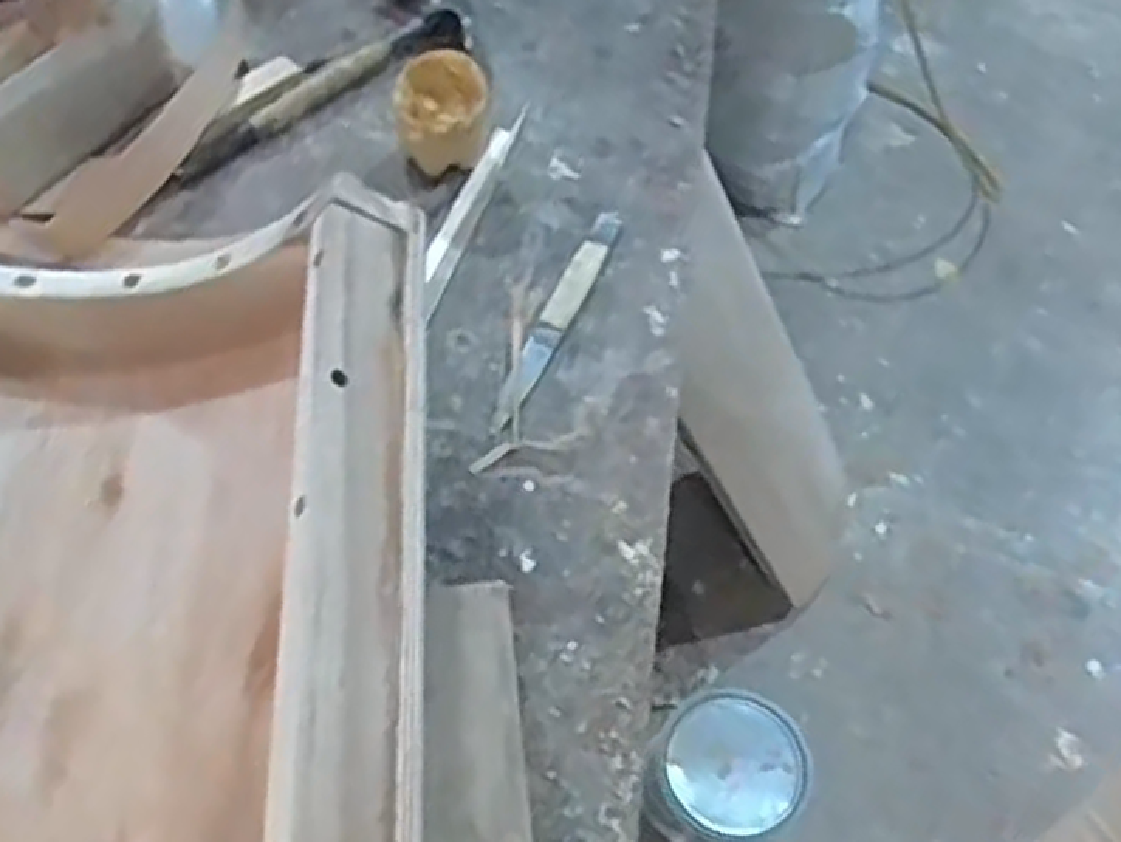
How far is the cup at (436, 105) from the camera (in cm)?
69.1
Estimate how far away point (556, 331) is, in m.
0.644
